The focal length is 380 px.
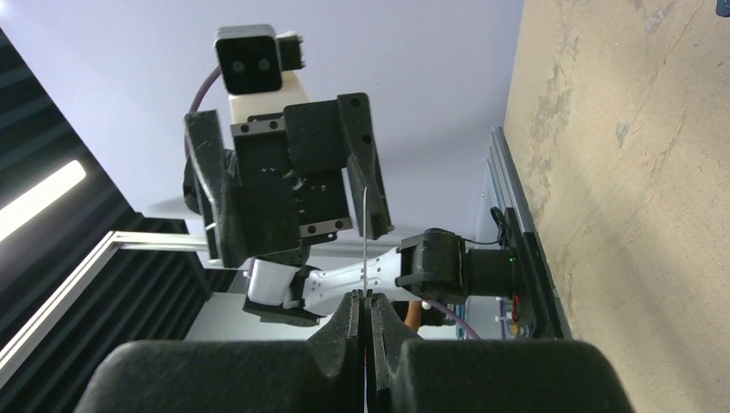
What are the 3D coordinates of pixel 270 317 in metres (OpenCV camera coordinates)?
(-0.167, 0.175, 0.615)

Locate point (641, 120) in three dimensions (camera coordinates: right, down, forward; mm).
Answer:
(169, -57, 231)

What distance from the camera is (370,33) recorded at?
590 mm

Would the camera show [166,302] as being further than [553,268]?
Yes

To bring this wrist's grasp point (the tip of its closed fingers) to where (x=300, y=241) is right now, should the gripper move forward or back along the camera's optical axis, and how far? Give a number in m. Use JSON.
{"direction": "forward", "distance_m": 0.113}

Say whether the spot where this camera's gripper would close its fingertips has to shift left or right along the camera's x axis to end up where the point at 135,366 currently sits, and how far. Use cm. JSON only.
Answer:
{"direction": "left", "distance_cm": 1.9}

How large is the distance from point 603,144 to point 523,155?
0.745ft

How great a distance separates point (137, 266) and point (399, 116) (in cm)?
256.9

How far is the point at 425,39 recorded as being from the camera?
585mm

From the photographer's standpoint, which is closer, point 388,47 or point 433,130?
point 388,47

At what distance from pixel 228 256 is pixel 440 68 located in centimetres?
53.7

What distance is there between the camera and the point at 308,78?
2.142 feet

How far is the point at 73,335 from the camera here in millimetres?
2291

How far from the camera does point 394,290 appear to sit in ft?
1.625

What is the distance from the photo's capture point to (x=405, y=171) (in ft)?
2.525

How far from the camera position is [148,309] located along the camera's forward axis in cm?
259.3

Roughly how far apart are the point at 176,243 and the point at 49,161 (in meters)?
1.831

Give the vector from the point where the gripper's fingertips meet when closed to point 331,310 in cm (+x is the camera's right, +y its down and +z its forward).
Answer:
(-6.2, 13.0, 44.6)

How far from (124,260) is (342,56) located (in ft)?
8.362

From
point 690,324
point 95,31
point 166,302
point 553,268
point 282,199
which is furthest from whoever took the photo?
point 166,302

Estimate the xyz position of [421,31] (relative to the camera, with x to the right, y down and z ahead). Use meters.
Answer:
(0.077, -0.280, 0.578)

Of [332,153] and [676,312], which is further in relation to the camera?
[332,153]

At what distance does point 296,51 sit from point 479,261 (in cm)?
33.4

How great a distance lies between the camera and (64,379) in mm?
2259

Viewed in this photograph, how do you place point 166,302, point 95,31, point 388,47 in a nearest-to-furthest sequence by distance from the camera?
point 388,47, point 95,31, point 166,302

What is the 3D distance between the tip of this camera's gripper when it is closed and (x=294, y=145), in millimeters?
147

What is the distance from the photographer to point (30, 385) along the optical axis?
2085 mm
